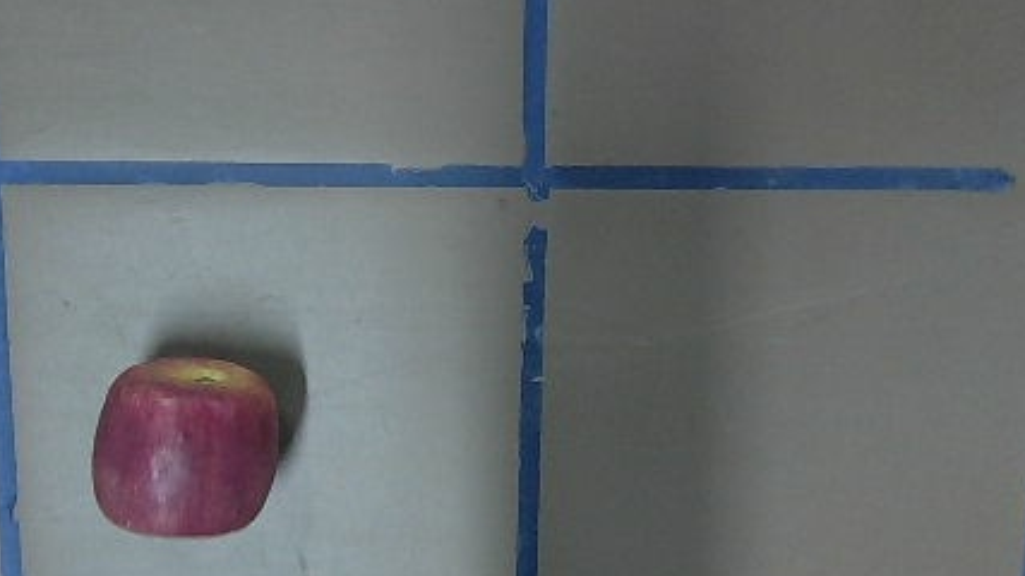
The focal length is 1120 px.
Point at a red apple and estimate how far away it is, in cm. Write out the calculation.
Location: (186, 450)
Opposite edges: (94, 447), (277, 447)
Apparent size = 277 − 94 = 183 px
Actual size ≈ 7.3 cm
Distance from the camera = focal length × actual size ÷ apparent size = 1120 × 7.3 ÷ 183 = 44.7 cm
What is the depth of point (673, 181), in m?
0.490
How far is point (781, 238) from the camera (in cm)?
49.6
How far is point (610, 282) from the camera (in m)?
0.500
